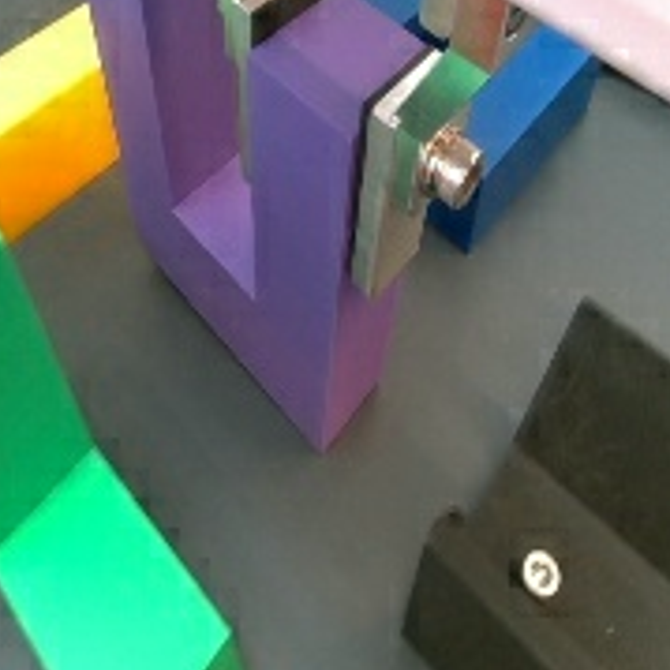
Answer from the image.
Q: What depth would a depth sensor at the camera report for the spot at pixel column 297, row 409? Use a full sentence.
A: The distance between the lens and the spot at pixel column 297, row 409 is 191 mm.
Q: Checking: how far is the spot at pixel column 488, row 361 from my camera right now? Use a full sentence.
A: The distance between the lens and the spot at pixel column 488, row 361 is 213 mm.
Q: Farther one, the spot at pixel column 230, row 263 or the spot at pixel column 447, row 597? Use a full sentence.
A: Between the spot at pixel column 230, row 263 and the spot at pixel column 447, row 597, the object deeper in the scene is the spot at pixel column 230, row 263.
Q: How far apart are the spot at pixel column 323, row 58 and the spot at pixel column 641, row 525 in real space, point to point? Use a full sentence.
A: Measured in 3D, the distance from the spot at pixel column 323, row 58 to the spot at pixel column 641, row 525 is 132 mm.
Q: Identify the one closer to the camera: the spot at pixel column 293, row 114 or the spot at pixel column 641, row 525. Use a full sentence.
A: Out of the spot at pixel column 293, row 114 and the spot at pixel column 641, row 525, closest to the camera is the spot at pixel column 293, row 114.
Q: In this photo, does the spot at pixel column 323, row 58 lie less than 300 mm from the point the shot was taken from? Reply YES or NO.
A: YES
